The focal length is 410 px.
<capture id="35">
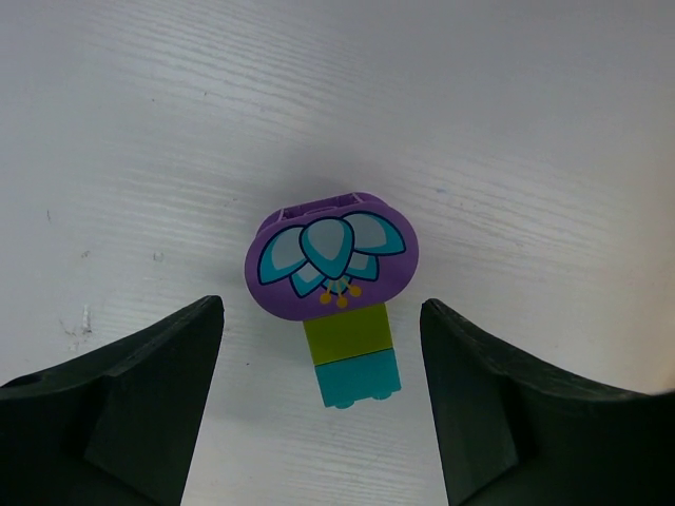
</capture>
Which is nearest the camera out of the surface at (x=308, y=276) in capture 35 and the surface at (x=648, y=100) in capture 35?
the surface at (x=308, y=276) in capture 35

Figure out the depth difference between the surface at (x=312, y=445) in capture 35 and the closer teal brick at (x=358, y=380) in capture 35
4.4 cm

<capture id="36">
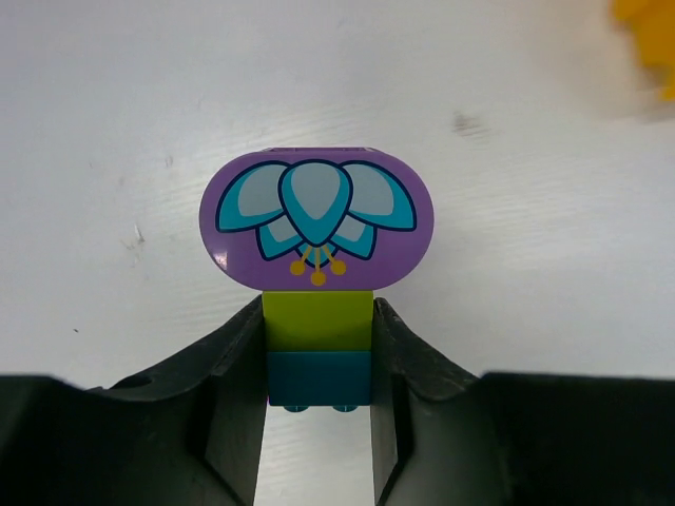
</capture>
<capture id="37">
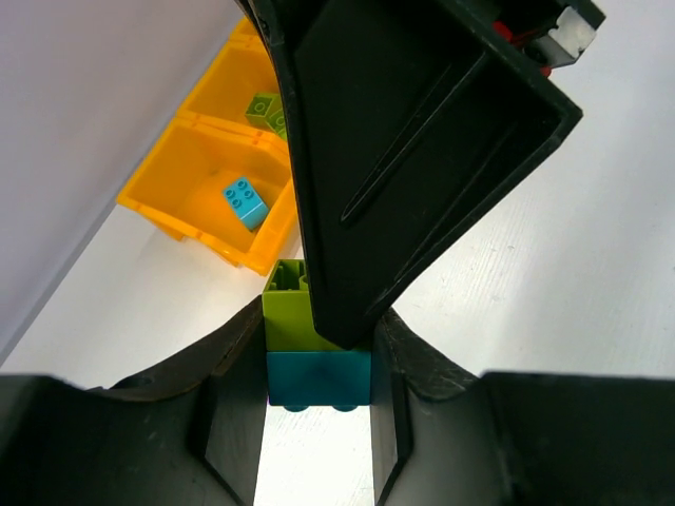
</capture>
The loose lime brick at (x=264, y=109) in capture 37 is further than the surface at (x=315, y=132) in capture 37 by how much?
42.0 cm

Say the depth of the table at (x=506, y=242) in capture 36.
22.2 cm

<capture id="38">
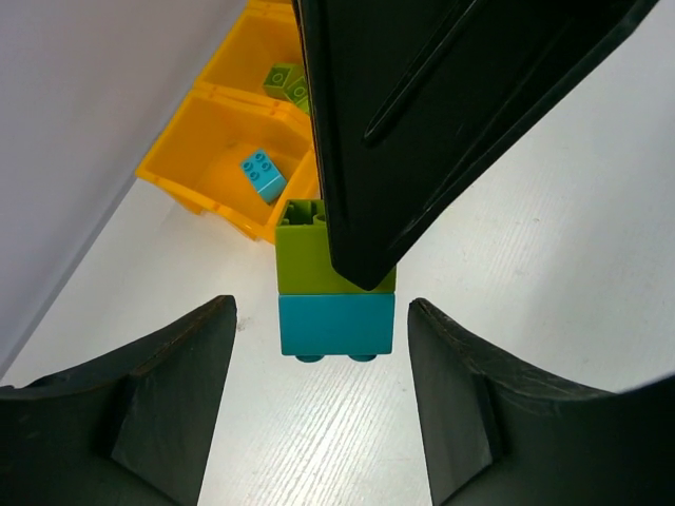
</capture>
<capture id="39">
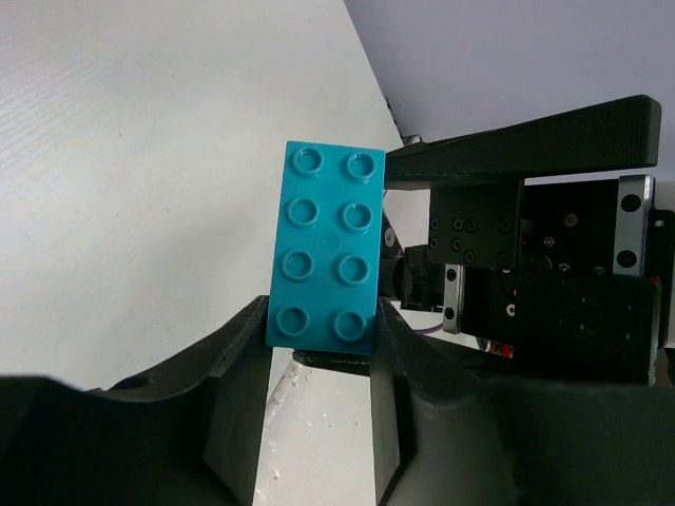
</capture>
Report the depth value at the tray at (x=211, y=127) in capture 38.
48.7 cm

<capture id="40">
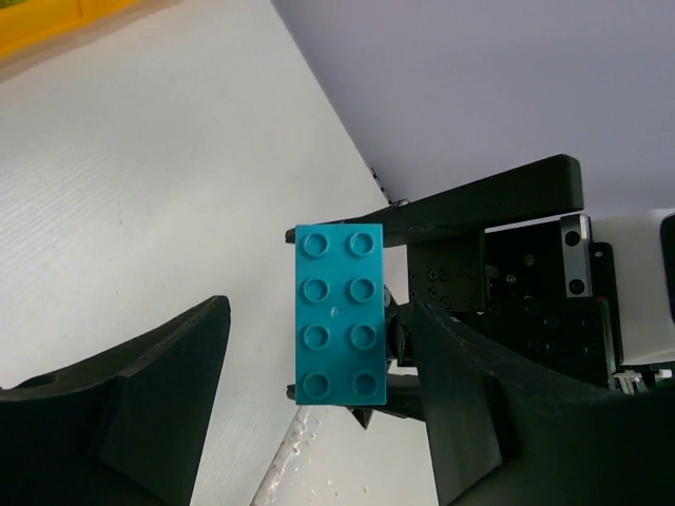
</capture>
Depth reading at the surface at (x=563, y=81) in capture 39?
56.4 cm

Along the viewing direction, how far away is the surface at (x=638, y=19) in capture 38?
6.8 cm

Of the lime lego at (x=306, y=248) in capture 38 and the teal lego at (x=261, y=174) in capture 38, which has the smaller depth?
the lime lego

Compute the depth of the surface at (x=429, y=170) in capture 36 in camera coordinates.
22.1 cm

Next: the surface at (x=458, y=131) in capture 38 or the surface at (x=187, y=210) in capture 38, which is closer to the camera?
the surface at (x=458, y=131) in capture 38

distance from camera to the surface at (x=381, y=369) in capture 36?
9.7 cm

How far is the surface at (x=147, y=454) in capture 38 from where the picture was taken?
8.3 cm

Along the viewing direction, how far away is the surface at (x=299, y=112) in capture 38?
40.9 cm

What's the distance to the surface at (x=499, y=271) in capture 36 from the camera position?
22.3 cm

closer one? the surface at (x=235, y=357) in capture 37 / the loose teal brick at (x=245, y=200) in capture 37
the surface at (x=235, y=357) in capture 37

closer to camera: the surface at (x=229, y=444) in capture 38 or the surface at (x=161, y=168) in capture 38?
the surface at (x=229, y=444) in capture 38

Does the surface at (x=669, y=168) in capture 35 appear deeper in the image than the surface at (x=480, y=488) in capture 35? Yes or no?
yes

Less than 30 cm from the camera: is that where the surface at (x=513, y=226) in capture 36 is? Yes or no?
yes

